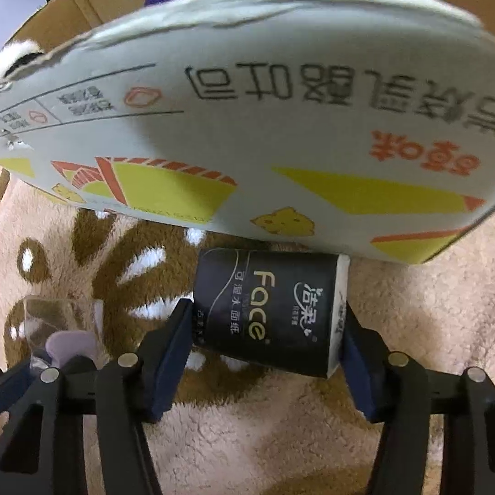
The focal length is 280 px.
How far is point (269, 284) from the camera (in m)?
0.101
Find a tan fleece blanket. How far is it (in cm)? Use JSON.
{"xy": [293, 437], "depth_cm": 11.1}
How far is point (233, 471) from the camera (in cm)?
10.9
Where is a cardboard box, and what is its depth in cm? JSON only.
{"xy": [367, 119], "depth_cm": 4.3}
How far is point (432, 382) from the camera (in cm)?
6.6
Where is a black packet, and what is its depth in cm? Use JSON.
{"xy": [263, 307], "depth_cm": 10.0}
